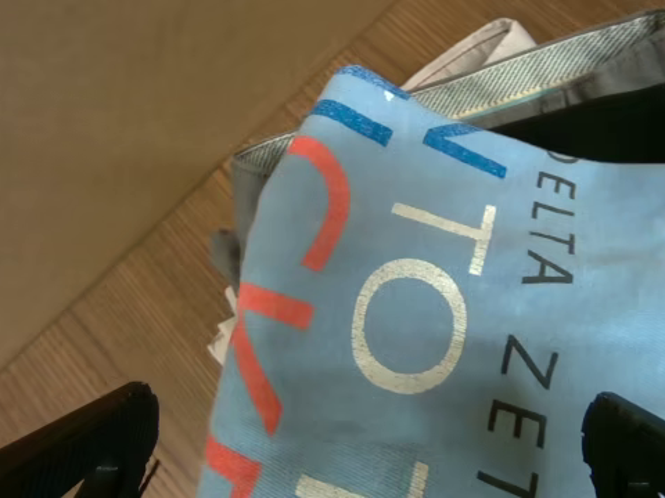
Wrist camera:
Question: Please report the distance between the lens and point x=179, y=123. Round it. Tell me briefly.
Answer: The range from the camera to point x=179, y=123 is 0.28 m.

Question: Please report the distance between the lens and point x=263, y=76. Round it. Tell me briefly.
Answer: The range from the camera to point x=263, y=76 is 0.30 m.

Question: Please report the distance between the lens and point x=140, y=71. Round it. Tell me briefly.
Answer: The range from the camera to point x=140, y=71 is 0.24 m.

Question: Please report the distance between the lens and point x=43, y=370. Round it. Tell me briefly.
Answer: The range from the camera to point x=43, y=370 is 0.33 m.

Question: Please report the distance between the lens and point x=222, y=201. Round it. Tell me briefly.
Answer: The range from the camera to point x=222, y=201 is 0.32 m.

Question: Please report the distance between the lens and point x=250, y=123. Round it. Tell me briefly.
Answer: The range from the camera to point x=250, y=123 is 0.32 m.

